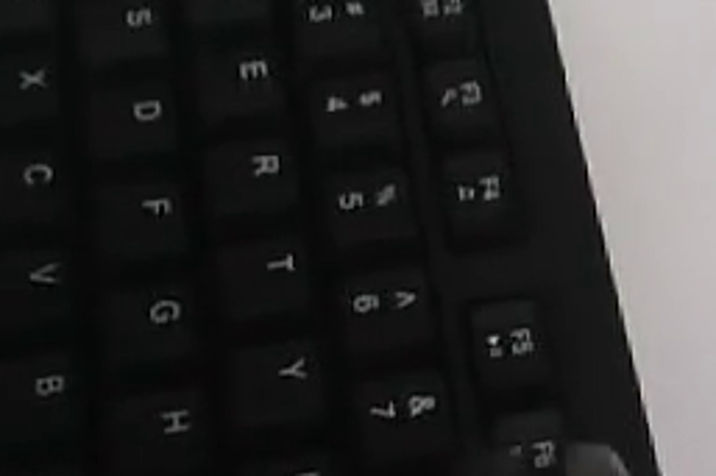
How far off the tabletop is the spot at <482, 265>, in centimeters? 1.9 centimeters
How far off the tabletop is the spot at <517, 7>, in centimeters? 1.9 centimeters
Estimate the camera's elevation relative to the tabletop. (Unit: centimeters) 23.6 centimeters
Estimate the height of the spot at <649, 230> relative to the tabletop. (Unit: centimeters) 0.0 centimeters
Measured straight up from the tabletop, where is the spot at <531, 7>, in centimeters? 1.9 centimeters
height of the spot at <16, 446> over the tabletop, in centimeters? 1.9 centimeters
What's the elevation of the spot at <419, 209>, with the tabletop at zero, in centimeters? 1.9 centimeters
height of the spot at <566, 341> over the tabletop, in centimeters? 2.1 centimeters
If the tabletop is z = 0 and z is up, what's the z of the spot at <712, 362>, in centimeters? 0.0 centimeters
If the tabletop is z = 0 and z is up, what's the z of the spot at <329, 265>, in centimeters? 2.0 centimeters
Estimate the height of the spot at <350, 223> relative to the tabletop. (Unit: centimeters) 2.1 centimeters
